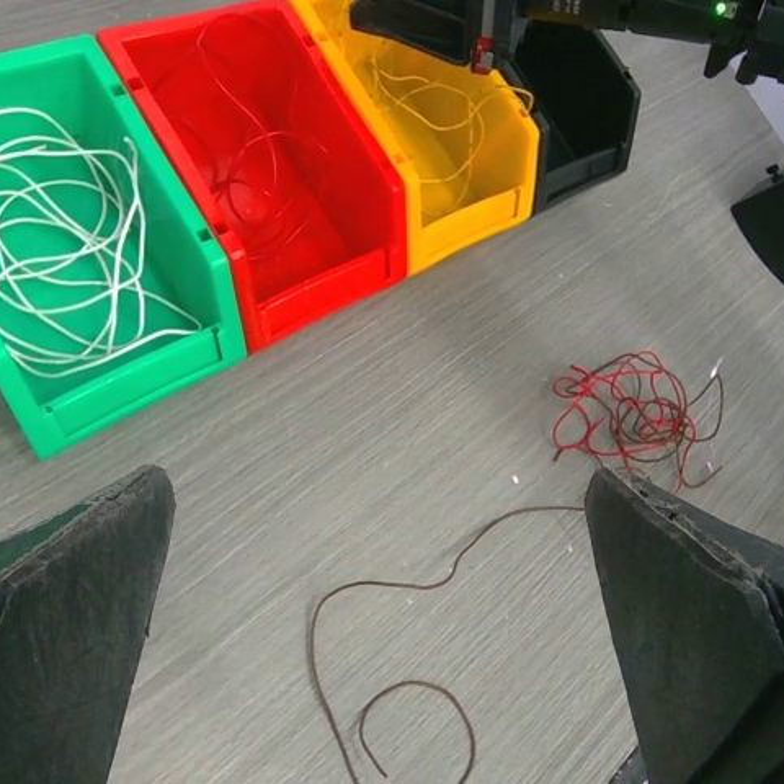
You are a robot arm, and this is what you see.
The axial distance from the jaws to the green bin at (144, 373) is 16.0 cm.
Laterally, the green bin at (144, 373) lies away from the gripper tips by 13.0 cm left.
